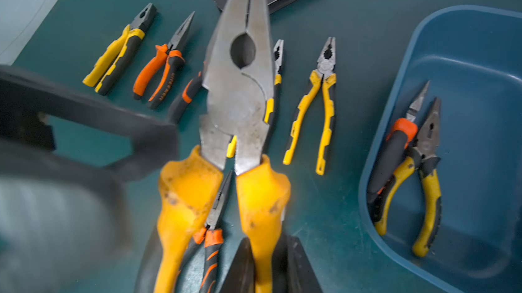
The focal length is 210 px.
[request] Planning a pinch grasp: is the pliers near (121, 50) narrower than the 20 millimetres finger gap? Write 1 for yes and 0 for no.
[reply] 0
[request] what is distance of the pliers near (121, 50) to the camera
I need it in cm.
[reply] 38.5
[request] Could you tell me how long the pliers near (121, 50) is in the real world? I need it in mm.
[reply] 176
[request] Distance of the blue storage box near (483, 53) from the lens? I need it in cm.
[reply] 24.9
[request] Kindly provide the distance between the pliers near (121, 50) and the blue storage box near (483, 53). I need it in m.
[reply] 0.547
